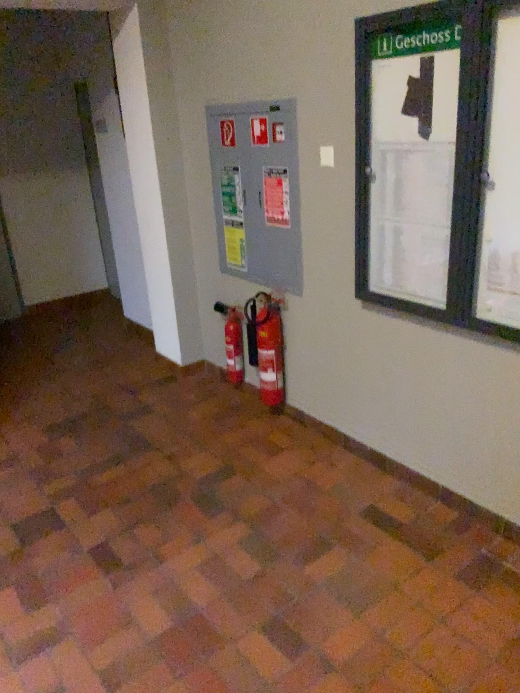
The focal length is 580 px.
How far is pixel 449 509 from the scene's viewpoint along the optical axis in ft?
8.36

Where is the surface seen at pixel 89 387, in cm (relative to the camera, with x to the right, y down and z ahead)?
(-118, 34, 403)

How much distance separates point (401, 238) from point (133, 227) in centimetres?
261

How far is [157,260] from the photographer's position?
3.91m

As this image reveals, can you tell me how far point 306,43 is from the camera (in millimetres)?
2541

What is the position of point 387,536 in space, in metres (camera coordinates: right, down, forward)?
(0.54, 0.83, 2.44)

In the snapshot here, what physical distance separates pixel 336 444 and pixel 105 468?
4.03ft

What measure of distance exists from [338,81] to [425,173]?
1.92ft

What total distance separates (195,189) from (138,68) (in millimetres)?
762

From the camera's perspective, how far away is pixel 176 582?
2285 mm

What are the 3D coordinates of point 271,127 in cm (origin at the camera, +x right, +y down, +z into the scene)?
(6, -105, 287)

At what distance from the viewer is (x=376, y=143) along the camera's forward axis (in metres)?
2.36

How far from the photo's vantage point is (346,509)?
262 centimetres

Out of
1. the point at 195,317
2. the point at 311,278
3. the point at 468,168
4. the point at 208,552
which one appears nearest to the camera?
the point at 468,168

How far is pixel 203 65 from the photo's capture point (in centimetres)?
322

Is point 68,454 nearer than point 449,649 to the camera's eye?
No

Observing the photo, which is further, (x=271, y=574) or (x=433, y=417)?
(x=433, y=417)

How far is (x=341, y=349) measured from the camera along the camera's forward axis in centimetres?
291

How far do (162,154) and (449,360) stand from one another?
7.41 ft

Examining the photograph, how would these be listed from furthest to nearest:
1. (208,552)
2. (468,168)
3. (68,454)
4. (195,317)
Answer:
(195,317)
(68,454)
(208,552)
(468,168)

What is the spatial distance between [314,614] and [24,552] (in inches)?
50.4

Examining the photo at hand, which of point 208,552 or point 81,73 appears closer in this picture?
point 208,552

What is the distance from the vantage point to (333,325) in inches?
115
